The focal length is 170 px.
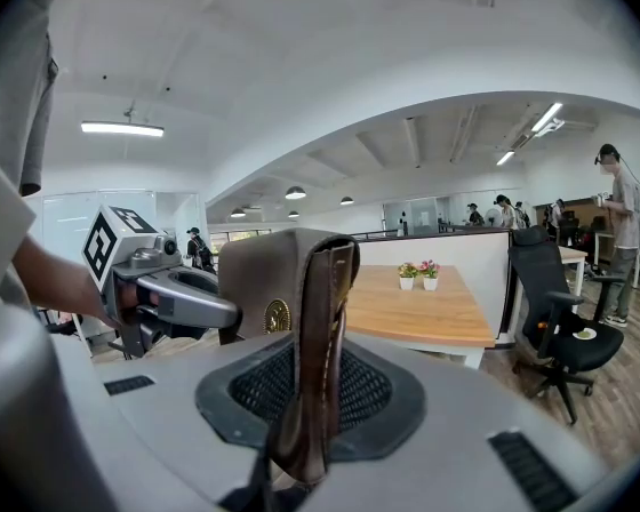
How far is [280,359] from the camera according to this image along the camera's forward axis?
0.273 feet

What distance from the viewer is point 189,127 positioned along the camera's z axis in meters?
2.502

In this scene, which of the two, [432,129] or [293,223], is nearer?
[432,129]

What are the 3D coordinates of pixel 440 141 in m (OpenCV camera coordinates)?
(3.721, -3.493, 4.019)

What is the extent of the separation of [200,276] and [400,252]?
1.534 metres

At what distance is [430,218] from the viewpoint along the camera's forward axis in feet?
19.316

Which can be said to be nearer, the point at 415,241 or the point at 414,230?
the point at 415,241

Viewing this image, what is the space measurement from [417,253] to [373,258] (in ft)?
1.358

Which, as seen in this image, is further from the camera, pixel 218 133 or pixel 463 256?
pixel 218 133

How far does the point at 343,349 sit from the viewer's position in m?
0.089

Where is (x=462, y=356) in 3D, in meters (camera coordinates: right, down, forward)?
(0.498, 0.359, 0.460)

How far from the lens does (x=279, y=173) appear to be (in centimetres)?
510.6

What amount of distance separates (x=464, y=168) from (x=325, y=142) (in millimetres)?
6205

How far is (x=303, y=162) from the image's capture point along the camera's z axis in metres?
4.695

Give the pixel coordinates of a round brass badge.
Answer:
(278,317)

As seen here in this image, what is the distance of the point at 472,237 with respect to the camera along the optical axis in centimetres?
109.4

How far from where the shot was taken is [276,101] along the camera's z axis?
1986 mm

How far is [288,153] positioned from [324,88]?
3.090 feet
